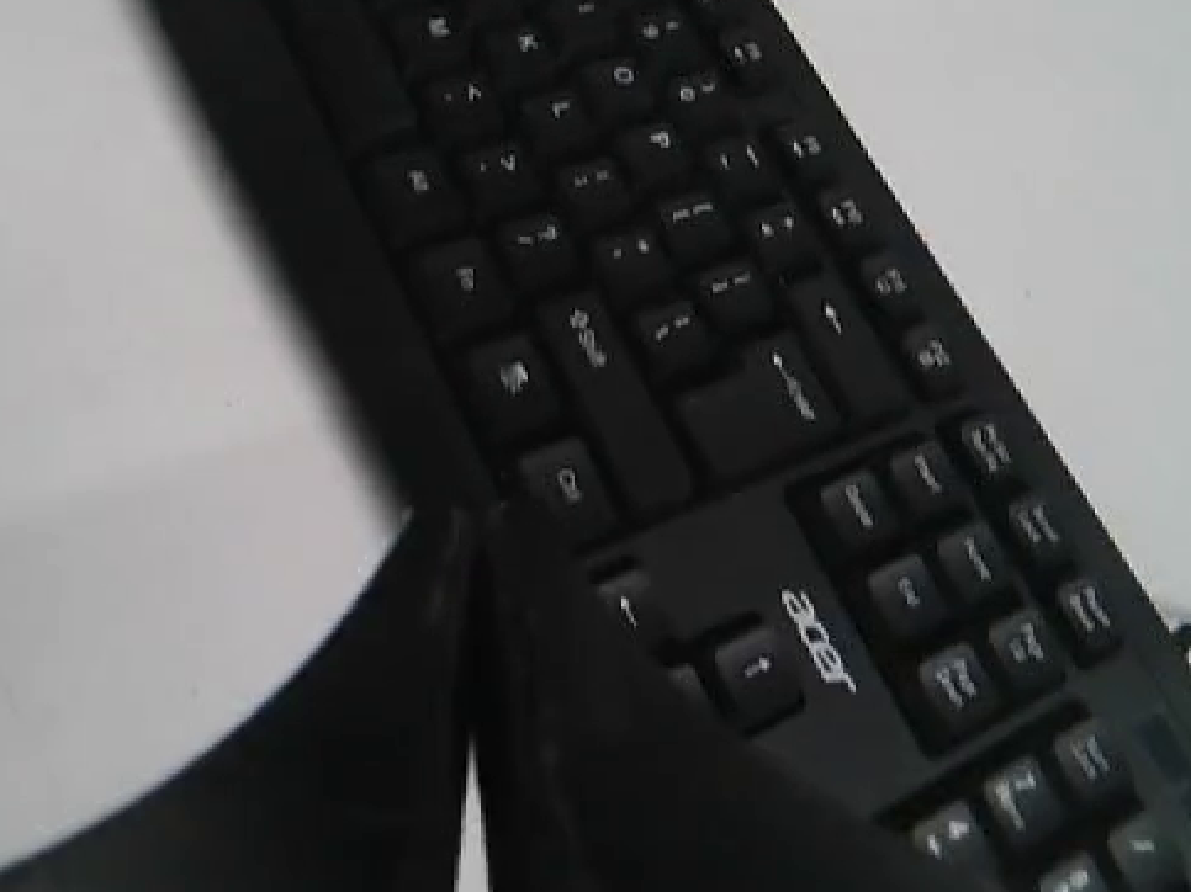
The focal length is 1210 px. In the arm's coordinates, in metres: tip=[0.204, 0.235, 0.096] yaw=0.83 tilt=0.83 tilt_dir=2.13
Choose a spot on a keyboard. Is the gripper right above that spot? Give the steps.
Keyboard: pixel (605, 269)
Where the gripper would land: (276, 758)
Error right in the image: about 0.061 m
Error up in the image: about 0.101 m
Image right, in the arm's axes = (cos(yaw), sin(yaw)) = (cos(0.83), sin(0.83)) = (0.675, 0.738)
Image up, in the arm's axes = (-sin(yaw), cos(yaw)) = (-0.738, 0.675)
Move = error right * image right + error up * image up = 0.061 * (0.675, 0.738) + 0.101 * (-0.738, 0.675) = (-0.033, 0.113) m
Goal = tip + move = (0.204, 0.235) + (-0.033, 0.113) = (0.171, 0.348) m
Length of the move = sqrt((-0.033)^2 + 0.113^2) = 0.118 m
Lined up (within 0.02 m)? 0.118 >= 0.02, so no
